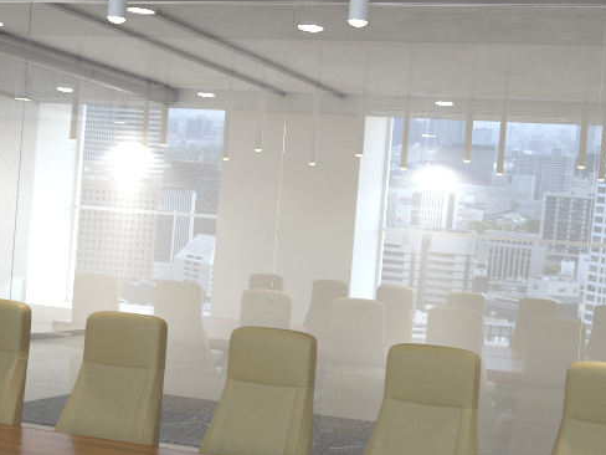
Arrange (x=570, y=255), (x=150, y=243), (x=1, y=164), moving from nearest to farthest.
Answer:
(x=570, y=255) → (x=150, y=243) → (x=1, y=164)

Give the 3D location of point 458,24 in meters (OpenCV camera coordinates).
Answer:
(0.96, -1.25, 6.75)

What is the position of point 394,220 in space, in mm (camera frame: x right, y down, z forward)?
(571, -42, 6859)

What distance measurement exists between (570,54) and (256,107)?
2.06m

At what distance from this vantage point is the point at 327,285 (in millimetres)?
7016

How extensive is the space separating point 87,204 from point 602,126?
11.6 ft

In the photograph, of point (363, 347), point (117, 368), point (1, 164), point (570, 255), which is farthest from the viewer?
point (1, 164)

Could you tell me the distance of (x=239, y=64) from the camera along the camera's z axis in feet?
24.0

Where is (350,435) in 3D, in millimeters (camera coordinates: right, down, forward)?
(302, 1314, 6913)

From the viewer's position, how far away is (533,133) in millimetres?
6547

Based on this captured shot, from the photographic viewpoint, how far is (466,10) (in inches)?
265

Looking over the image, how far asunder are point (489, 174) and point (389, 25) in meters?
1.15

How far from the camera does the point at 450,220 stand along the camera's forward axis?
672 cm

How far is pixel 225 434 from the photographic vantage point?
5202 millimetres

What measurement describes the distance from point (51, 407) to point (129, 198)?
1.56 m

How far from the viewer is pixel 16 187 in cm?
794

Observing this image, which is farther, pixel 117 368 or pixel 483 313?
pixel 483 313

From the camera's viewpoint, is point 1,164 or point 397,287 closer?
point 397,287

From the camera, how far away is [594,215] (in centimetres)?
639

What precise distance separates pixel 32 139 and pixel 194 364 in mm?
1986

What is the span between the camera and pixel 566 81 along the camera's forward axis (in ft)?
21.3

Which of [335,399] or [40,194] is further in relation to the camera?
[40,194]

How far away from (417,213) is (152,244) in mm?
1872
